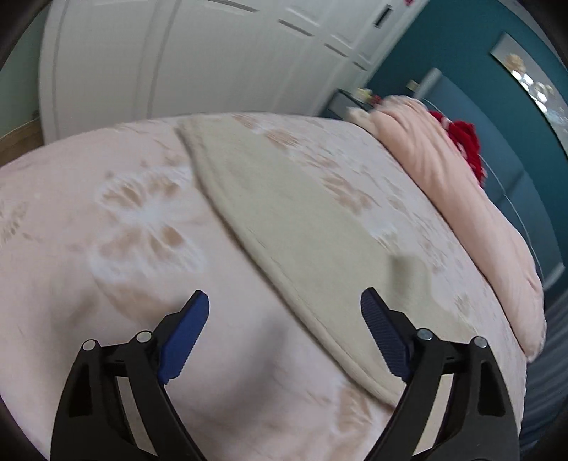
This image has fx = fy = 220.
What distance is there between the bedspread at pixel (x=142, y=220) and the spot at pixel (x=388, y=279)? 25.6 cm
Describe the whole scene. A gripper with two black fingers with blue pads is held over a bed in a bedroom. A long piece of plain, pale beige cloth lies across the floral-patterned bed cover, with a rolled or folded pink fabric along the far right side. White panelled doors and a teal wall are in the background.
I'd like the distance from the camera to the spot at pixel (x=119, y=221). 12.8 cm
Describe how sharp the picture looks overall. Soft and somewhat blurry.
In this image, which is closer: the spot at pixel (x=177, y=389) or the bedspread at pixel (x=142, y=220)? The spot at pixel (x=177, y=389)
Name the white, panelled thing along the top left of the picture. It looks like a set of white panelled doors, probably a wardrobe.
